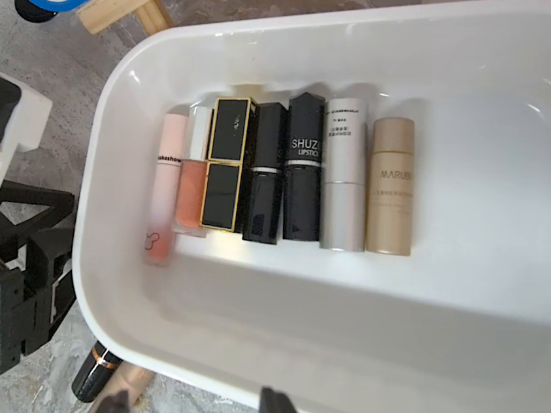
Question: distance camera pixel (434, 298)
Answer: ~23.7 centimeters

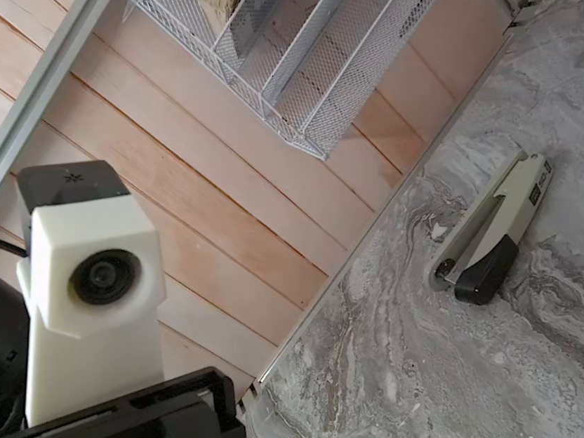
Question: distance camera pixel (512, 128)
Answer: ~55.8 centimeters

